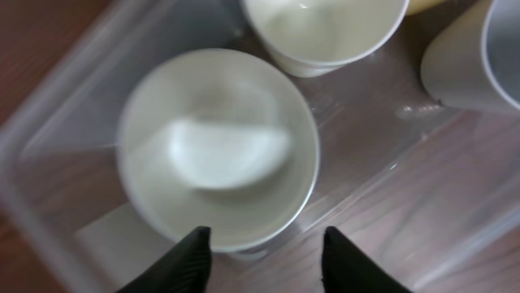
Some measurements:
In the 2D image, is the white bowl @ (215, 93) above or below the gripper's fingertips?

above

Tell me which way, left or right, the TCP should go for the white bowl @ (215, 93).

left

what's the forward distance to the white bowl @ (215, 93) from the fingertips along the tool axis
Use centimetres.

about 14.6 cm

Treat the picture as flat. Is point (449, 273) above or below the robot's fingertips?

below

